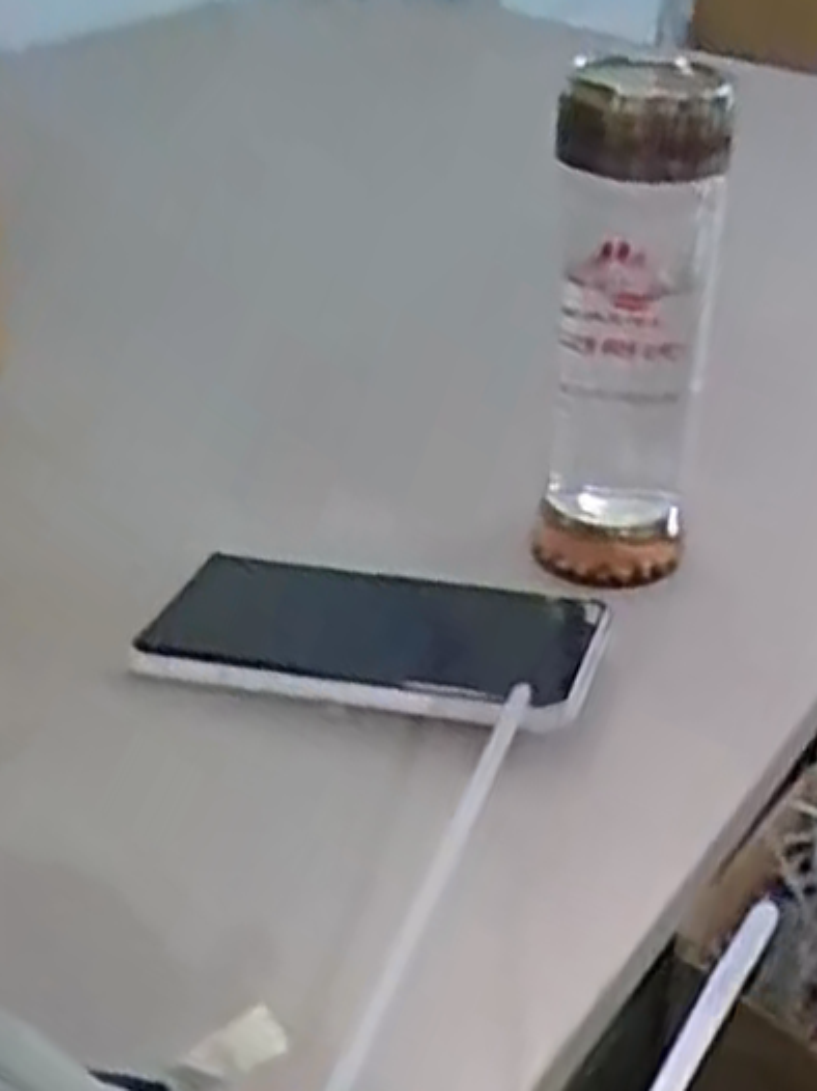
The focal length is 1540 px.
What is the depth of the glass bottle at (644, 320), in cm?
59.5
